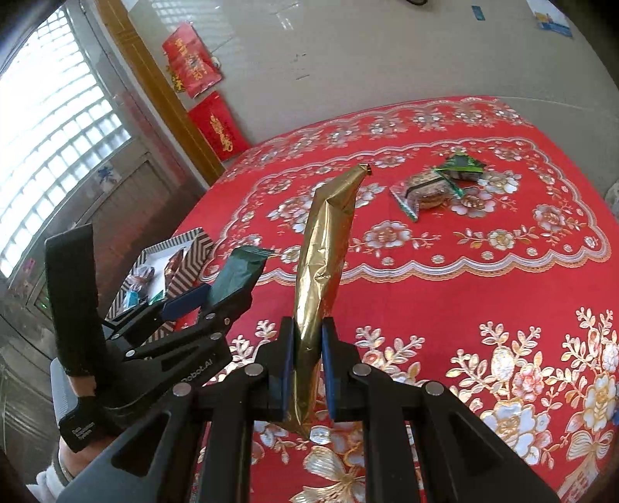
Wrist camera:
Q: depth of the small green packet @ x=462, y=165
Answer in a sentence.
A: The distance from the camera to the small green packet @ x=462, y=165 is 22.3 cm.
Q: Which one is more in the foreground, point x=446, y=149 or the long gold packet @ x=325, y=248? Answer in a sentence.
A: Of the long gold packet @ x=325, y=248 and point x=446, y=149, the one nearer the lens is the long gold packet @ x=325, y=248.
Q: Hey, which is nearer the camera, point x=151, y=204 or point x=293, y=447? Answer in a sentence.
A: Of point x=151, y=204 and point x=293, y=447, the camera is closer to point x=293, y=447.
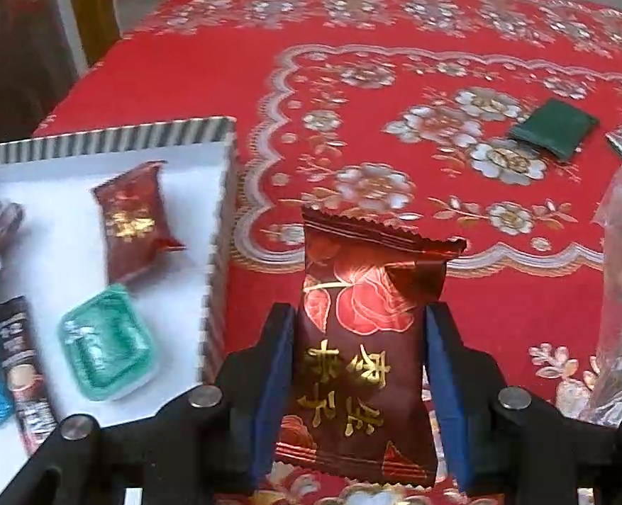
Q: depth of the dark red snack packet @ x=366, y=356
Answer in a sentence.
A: The distance from the camera to the dark red snack packet @ x=366, y=356 is 11.1 cm.
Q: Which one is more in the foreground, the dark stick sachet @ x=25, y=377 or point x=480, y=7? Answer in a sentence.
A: Of point x=480, y=7 and the dark stick sachet @ x=25, y=377, the one nearer the lens is the dark stick sachet @ x=25, y=377.
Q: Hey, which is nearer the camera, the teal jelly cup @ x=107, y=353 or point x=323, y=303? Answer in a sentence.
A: Of the teal jelly cup @ x=107, y=353 and point x=323, y=303, the camera is closer to point x=323, y=303.
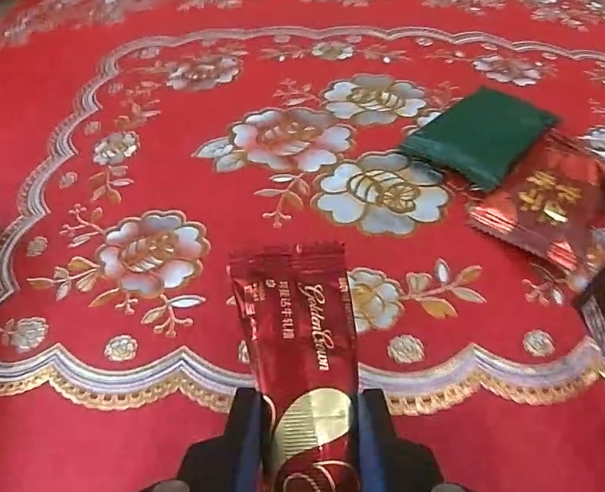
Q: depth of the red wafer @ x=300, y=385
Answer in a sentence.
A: The distance from the camera to the red wafer @ x=300, y=385 is 11.7 cm.
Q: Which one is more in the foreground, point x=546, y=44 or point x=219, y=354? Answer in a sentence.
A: Of point x=219, y=354 and point x=546, y=44, the one nearer the lens is point x=219, y=354.
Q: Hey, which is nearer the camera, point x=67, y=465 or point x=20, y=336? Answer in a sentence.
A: Of point x=67, y=465 and point x=20, y=336, the camera is closer to point x=67, y=465.
